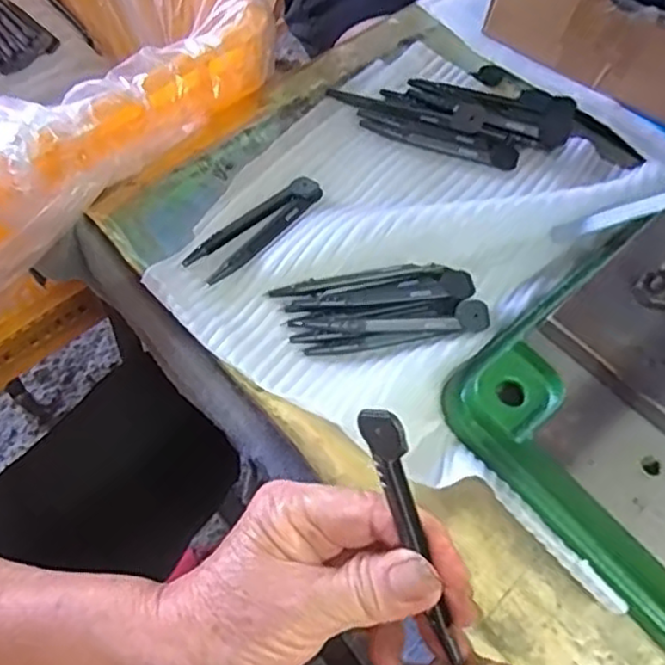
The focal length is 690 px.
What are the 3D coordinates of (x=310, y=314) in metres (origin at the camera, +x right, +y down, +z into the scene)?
(-0.016, -0.011, 0.380)

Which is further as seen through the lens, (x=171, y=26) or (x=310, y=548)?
(x=171, y=26)

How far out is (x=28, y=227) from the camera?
1.229ft

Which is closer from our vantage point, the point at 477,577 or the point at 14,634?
the point at 14,634

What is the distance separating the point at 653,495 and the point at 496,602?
0.267 feet

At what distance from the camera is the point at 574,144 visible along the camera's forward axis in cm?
46.1

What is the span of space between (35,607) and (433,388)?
217 millimetres

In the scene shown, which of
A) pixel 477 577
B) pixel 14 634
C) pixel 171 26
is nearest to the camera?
pixel 14 634

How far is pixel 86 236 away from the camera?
1.294 ft

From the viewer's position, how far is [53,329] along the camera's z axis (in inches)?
22.39

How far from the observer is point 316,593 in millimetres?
250

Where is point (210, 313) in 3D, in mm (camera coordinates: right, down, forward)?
(-68, -11, 364)

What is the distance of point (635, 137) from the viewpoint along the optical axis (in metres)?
0.454

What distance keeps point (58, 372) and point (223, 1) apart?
0.606 meters

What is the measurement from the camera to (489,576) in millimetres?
344

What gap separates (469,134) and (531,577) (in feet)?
0.838

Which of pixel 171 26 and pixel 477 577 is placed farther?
pixel 171 26

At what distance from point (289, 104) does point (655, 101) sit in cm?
21.7

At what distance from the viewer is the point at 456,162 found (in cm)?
44.6

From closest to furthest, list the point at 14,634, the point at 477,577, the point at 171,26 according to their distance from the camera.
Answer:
the point at 14,634, the point at 477,577, the point at 171,26

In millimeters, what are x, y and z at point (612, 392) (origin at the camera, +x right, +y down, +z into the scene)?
(123, 26, 355)

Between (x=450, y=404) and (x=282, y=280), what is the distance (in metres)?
0.109

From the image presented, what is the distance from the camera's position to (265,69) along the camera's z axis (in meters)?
0.462
